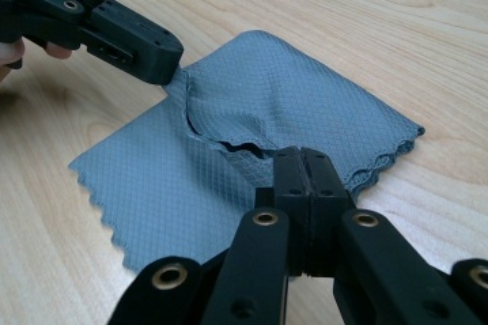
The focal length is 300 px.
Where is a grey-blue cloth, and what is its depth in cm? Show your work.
Pixel: (171, 174)
Edges: (105, 222), (354, 84)
Apparent size = sqrt((354 - 105)^2 + (222 - 84)^2) = 285 px
Physical size ≈ 14.4 cm
Depth = focal length * physical size / apparent size = 300 * 14.4 / 285 = 15.2 cm
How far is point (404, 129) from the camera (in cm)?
13.8
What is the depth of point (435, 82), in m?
0.168
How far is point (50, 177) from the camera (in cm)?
16.1
